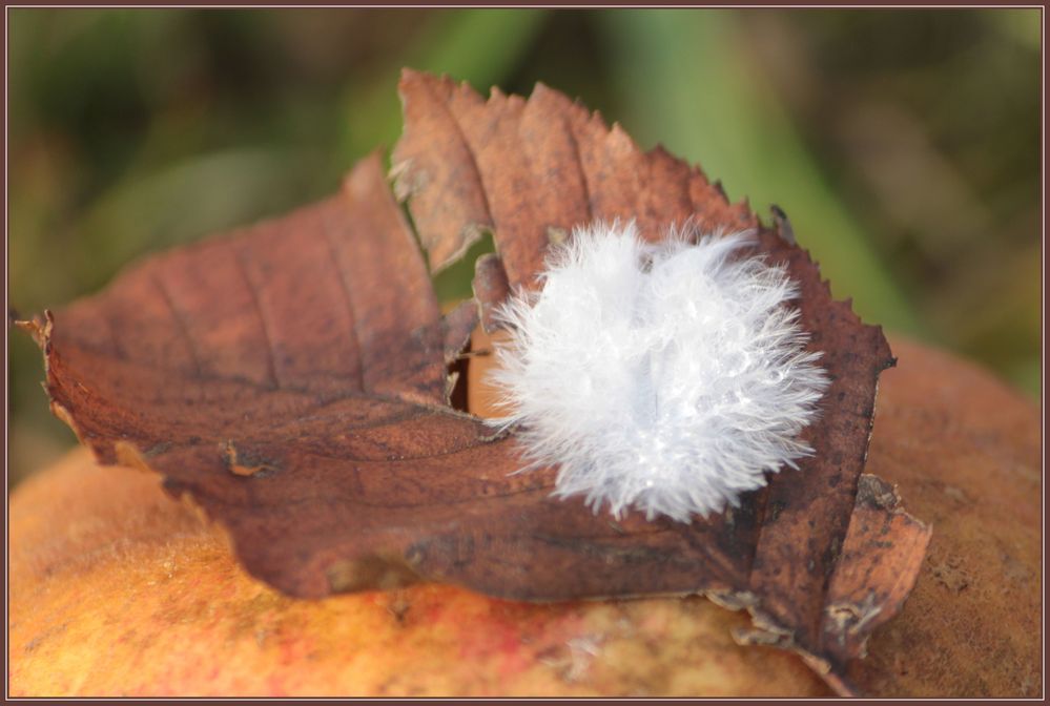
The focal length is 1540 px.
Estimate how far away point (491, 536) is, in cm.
8.4
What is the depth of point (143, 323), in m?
0.109
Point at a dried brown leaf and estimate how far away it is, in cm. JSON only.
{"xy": [370, 387], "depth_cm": 9.9}
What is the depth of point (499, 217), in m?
0.102
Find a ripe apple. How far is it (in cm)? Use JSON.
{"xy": [457, 641], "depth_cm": 8.4}
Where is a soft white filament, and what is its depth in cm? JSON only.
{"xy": [657, 371], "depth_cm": 9.0}
